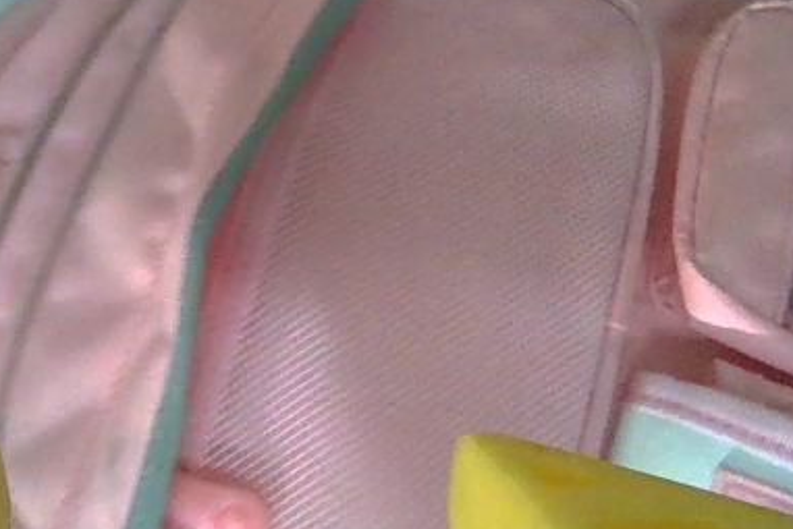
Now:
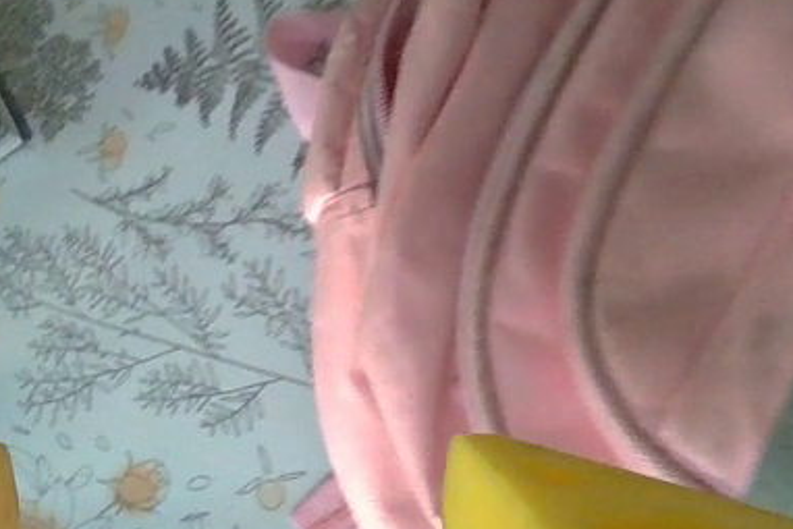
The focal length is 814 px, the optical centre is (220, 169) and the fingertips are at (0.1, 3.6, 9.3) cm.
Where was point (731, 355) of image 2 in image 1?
[97, 475]
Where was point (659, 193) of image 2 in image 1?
[52, 338]
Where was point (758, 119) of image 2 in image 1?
[119, 268]
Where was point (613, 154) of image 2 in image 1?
[21, 307]
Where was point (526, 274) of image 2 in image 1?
out of view
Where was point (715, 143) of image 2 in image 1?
[92, 290]
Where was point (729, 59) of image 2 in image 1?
[103, 215]
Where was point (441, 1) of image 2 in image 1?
out of view
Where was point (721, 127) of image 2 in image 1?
[96, 276]
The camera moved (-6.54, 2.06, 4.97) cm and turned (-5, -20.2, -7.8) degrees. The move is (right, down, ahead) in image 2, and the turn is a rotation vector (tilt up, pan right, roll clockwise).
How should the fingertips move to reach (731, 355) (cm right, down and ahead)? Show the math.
Same point in image 1: (97, 475)
Lens distortion: small
Corrected for the turn = (97, 475) rotated by (5, 20.2, 7.8) degrees = (351, 397)
Parallax in x = 351 - 731 = -380 px
Pixels from centre = 351 - 220 = 131 px
Depth = (focal length * move right - pixels from centre * move ahead) / parallax = (814 * (-6.54) - 131 * 4.97) / (-380) = (-5323.56 - 651.07) / (-380) = -5974.63 / (-380) = 15.7 cm
Right of the camera: about 10.0 cm
Down from the camera: about 3.7 cm
Offset = (right, down, depth) - fingertips = (10.0, 3.7, 15.7) - (0.1, 3.6, 9.3) = (9.9, 0.1, 6.4) cm
Between the fingers? no
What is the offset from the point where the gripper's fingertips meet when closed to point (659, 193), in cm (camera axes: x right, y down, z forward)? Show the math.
Same point in image 1: (52, 338)
Lens distortion: small
Corrected for the turn = (52, 338) rotated by (5, 20.2, 7.8) degrees = (326, 259)
Parallax in x = 326 - 659 = -333 px
Pixels from centre = 326 - 220 = 106 px
Depth = (focal length * move right - pixels from centre * move ahead) / parallax = (814 * (-6.54) - 106 * 4.97) / (-333) = (-5323.56 - 526.82) / (-333) = -5850.38 / (-333) = 17.6 cm
Right of the camera = (x - centre x) * depth / focal length = (659 - 220) * 17.6 / 814 = 9.5 cm
Down from the camera = (y - centre y) * depth / focal length = (193 - 169) * 17.6 / 814 = 0.5 cm
Offset = (right, down, depth) - fingertips = (9.5, 0.5, 17.6) - (0.1, 3.6, 9.3) = (9.4, -3.1, 8.3) cm
Between the fingers? no
